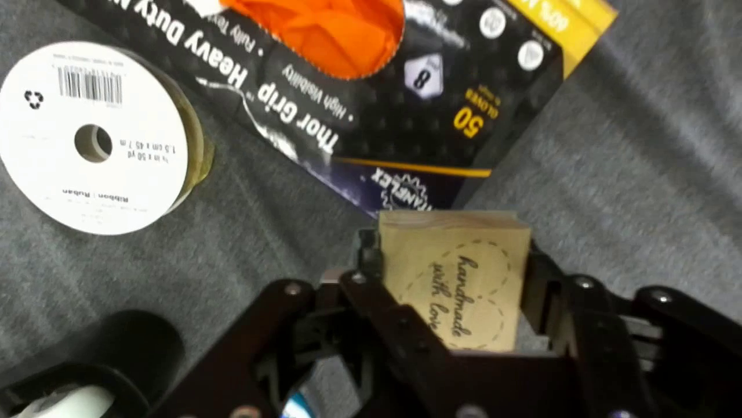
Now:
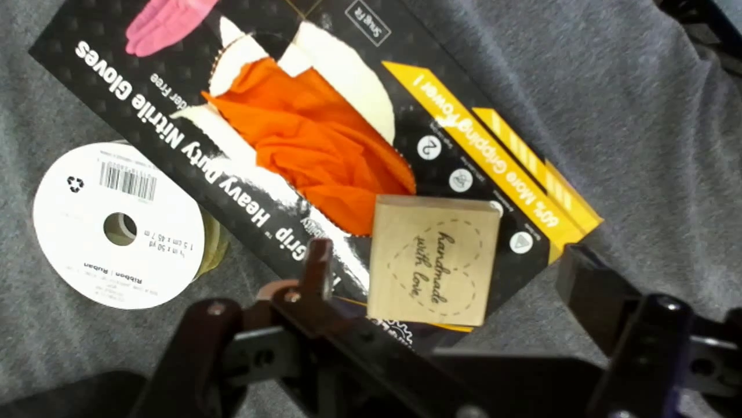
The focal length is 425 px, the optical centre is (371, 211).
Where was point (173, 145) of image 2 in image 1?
[123, 5]
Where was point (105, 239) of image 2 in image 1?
[79, 157]
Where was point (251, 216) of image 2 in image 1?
[227, 76]
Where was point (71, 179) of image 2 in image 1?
[28, 94]
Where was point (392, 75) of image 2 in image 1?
out of view
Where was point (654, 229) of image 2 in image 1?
[670, 51]
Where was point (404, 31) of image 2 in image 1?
out of view
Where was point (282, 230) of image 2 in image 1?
[264, 88]
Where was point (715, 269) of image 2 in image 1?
[741, 85]
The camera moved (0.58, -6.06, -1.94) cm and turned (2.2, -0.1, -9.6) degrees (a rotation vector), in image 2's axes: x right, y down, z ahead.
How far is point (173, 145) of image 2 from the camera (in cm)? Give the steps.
In image 1: (123, 5)
Lens distortion: small
Without the rotation = (123, 5) rotated by (-2.2, 0.1, 9.6) degrees = (164, -12)
Parallax in y = -12 - 145 = -157 px
Pixels from centre = -12 - 211 = -223 px
Depth = (focal length × move down - pixels from centre × move ahead) / parallax = (425 × (-6.06) - (-223) × (-1.94)) / (-157) = (-2575.5 - 432.62) / (-157) = -3008.12 / (-157) = 19.2 cm
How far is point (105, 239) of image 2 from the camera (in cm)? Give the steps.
In image 1: (79, 157)
Lens distortion: small
Without the rotation = (79, 157) rotated by (-2.2, 0.1, 9.6) degrees = (94, 126)
Parallax in y = 126 - 239 = -113 px
Pixels from centre = 126 - 211 = -85 px
Depth = (focal length × move down - pixels from centre × move ahead) / parallax = (425 × (-6.06) - (-85) × (-1.94)) / (-113) = (-2575.5 - 164.9) / (-113) = -2740.4 / (-113) = 24.3 cm
